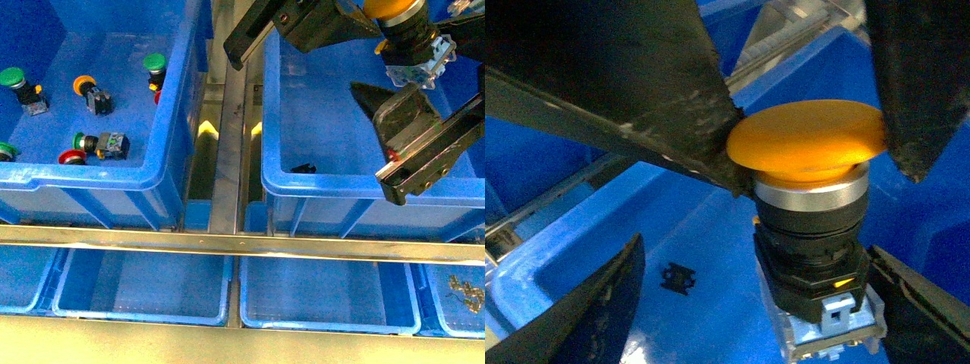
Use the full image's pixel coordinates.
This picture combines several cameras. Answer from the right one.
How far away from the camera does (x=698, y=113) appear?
71mm

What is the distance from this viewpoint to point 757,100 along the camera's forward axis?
28.3 centimetres

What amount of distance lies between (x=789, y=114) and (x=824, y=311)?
5.1cm

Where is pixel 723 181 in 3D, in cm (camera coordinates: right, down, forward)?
(-0.1, -0.1, 8.0)

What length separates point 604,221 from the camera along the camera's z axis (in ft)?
0.627

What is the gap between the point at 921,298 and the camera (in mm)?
72

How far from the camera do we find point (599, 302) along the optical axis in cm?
7.3

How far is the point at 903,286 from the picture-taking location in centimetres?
7.6

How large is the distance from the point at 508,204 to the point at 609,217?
222 millimetres

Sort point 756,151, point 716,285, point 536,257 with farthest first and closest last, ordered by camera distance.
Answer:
point 716,285 → point 536,257 → point 756,151

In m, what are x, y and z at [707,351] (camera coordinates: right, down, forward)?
(-0.020, 0.164, 0.297)

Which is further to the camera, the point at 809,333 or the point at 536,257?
the point at 536,257

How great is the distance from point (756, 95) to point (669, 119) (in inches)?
9.10

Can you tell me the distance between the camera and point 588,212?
18.6 centimetres

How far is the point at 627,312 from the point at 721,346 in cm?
26.0

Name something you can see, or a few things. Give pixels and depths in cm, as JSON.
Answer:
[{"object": "yellow button", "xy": [807, 139], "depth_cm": 6.2}]

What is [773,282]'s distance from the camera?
8.1 centimetres

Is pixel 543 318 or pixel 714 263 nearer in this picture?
pixel 543 318
